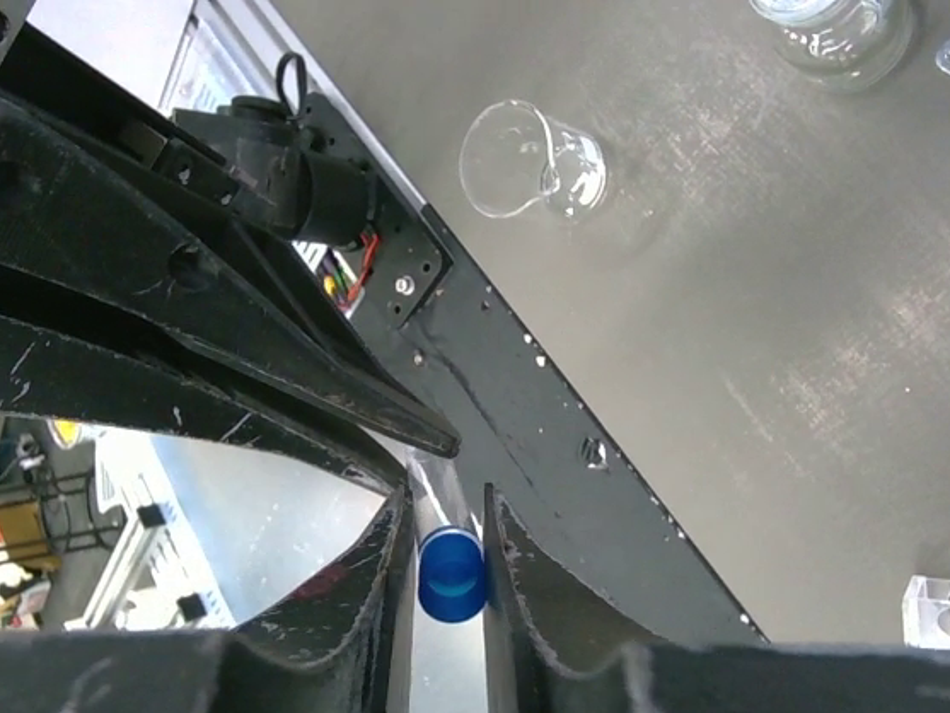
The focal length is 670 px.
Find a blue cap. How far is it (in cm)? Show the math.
Position in the image: (454, 567)
Endpoints: (451, 527), (451, 621)
Span in the image = 621 - 527 = 94 px
True span ≈ 1.7 cm
Distance = focal length * true span / span in the image = 670 * 1.7 / 94 = 12.1 cm
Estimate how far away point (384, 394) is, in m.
0.161
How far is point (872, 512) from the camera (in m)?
0.310
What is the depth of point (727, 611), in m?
0.358
